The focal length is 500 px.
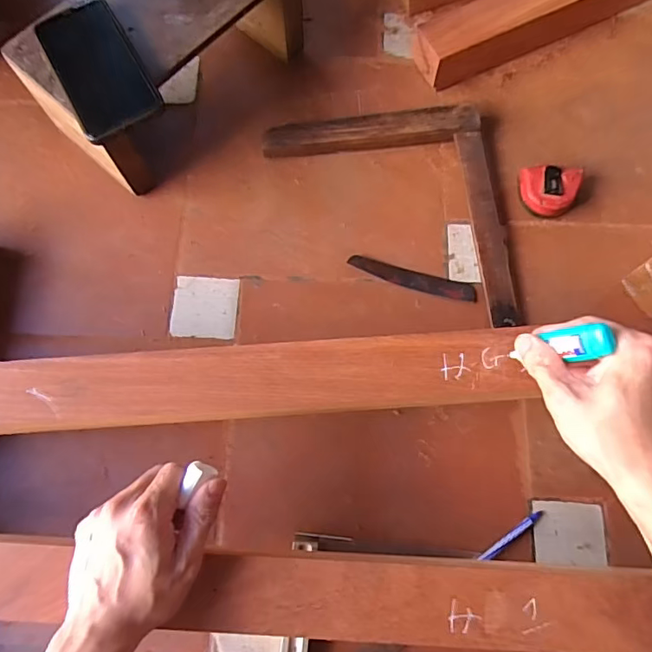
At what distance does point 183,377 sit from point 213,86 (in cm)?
41.5

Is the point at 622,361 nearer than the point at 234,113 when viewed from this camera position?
Yes

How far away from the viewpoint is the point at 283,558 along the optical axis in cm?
37.8

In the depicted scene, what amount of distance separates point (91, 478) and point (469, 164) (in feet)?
1.72

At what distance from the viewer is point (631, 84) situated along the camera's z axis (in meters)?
0.64

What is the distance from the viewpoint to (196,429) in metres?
0.51

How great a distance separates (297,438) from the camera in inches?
19.60

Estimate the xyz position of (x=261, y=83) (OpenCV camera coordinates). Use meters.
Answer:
(-0.082, -0.305, 0.646)

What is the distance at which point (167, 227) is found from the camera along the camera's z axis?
0.58 meters

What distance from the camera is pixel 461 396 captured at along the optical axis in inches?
16.40

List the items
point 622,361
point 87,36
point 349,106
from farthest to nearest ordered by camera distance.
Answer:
point 349,106, point 87,36, point 622,361

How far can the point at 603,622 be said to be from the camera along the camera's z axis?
1.192 ft

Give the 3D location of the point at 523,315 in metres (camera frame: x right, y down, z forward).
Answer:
(0.213, -0.011, 0.545)

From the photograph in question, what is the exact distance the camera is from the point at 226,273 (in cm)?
56.6

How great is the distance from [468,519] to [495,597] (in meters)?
0.12

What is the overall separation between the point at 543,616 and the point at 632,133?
1.814 ft

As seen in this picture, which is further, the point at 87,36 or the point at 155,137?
the point at 155,137

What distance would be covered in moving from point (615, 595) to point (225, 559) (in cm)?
29.3

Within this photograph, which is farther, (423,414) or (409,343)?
(423,414)

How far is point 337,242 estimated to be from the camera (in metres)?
0.57

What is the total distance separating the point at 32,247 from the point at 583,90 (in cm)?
68.5

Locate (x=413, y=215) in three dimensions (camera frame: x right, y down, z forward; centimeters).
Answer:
(10.1, -12.8, 58.9)

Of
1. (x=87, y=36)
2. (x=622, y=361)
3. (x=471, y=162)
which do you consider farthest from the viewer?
(x=471, y=162)
